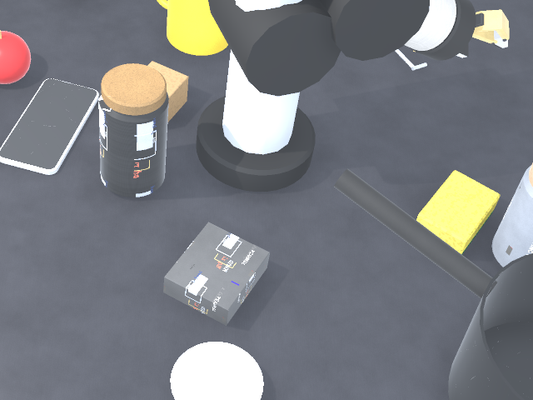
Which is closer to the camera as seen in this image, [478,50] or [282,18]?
[282,18]

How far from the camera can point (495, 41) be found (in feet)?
3.40

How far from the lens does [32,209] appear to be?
968 millimetres

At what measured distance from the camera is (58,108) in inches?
41.78

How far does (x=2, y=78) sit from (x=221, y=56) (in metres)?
0.28

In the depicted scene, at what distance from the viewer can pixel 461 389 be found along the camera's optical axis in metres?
0.84

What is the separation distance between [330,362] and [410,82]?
44.5cm

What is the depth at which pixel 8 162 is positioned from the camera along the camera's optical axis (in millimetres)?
1002

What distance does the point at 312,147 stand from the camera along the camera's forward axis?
103.3cm

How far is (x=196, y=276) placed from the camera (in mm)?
901

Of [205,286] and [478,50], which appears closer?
[205,286]

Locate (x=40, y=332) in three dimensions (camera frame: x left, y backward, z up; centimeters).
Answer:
(21.5, -87.0, -12.6)

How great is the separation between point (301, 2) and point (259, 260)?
0.26 m

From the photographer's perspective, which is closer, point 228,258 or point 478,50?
point 228,258

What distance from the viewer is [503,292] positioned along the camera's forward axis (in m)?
0.88

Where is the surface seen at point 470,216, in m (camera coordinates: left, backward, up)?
(-0.221, -0.993, -0.018)

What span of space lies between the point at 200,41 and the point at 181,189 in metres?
0.23
